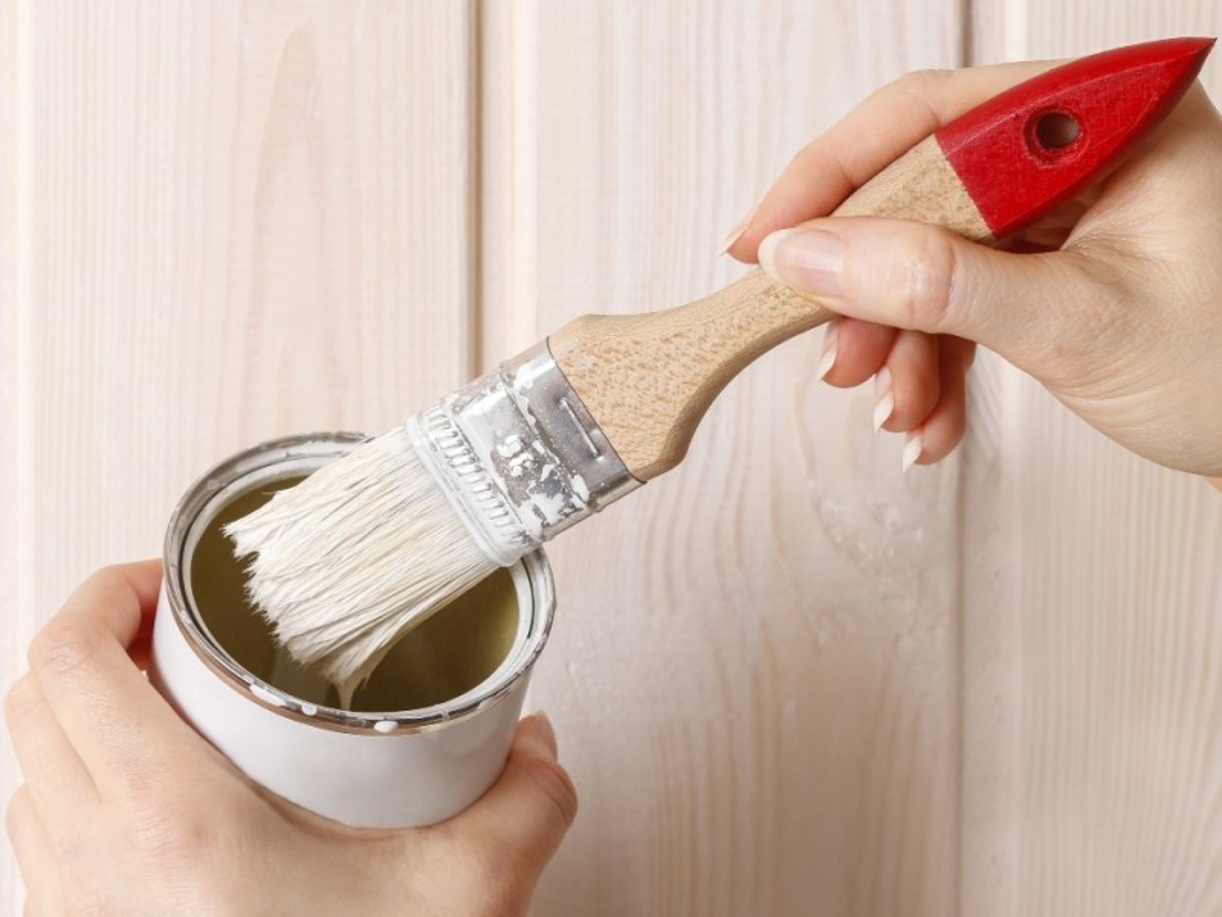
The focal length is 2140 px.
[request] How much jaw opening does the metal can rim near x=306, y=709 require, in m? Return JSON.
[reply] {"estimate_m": 0.071}
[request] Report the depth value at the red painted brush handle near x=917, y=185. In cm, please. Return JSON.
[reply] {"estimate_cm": 38.8}
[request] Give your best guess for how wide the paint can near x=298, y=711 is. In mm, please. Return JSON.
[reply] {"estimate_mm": 73}
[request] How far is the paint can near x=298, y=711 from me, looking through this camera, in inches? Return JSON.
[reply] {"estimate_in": 15.0}
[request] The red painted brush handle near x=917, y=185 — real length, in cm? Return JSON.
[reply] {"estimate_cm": 13.0}
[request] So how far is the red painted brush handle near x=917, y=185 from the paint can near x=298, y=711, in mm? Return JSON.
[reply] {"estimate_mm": 146}
